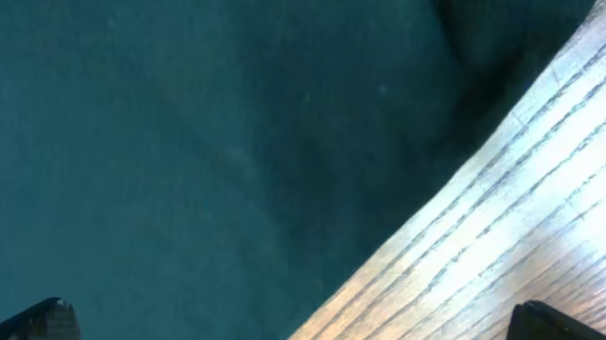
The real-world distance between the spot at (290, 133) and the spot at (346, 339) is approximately 10.8 cm.
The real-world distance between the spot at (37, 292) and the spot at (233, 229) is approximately 13.0 cm.
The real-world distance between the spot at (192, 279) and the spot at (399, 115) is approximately 12.7 cm.
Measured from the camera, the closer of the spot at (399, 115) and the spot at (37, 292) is the spot at (399, 115).
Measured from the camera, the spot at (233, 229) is 20.5 cm away.
